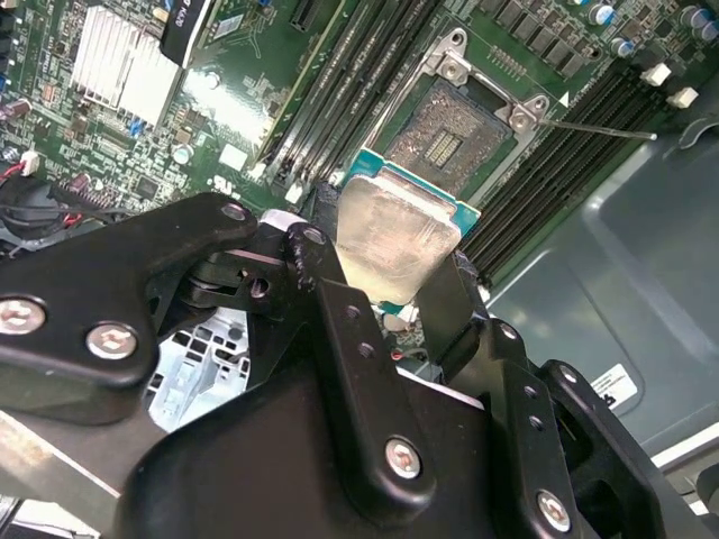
Tell me which of point column 570, row 377 and point column 412, row 332 sits nearer to the lens. -> Point column 570, row 377 is the nearer one.
distance from camera to point column 144, row 56 (cm)? -> About 21.2 cm from the camera.
Figure out whether point column 422, row 20 or point column 624, row 475 is nearer the camera. -> Point column 624, row 475, I think.
For this image, determine the depth of point column 571, row 208. Measure in cm. -> It's about 26.5 cm away.
Give me the depth of point column 357, row 135. Measure in cm. -> It's about 24.0 cm away.
Please determine how far apart point column 624, row 475 and point column 570, row 377 are. Measure in cm. -> Roughly 2.6 cm.
